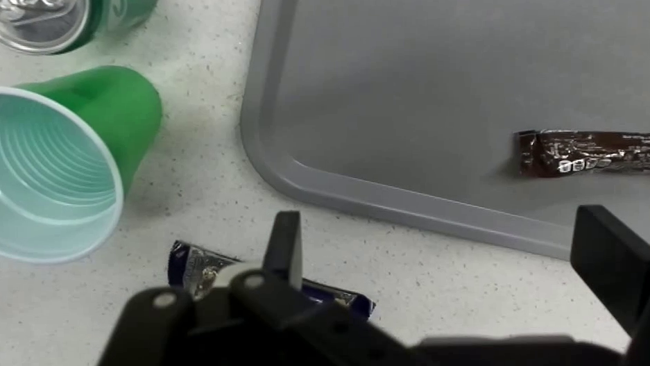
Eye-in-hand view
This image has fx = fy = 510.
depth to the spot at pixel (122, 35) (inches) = 13
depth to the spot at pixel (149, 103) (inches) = 13
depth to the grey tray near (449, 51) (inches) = 13
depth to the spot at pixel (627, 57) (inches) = 13
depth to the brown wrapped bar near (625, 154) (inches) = 13
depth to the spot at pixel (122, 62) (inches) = 13
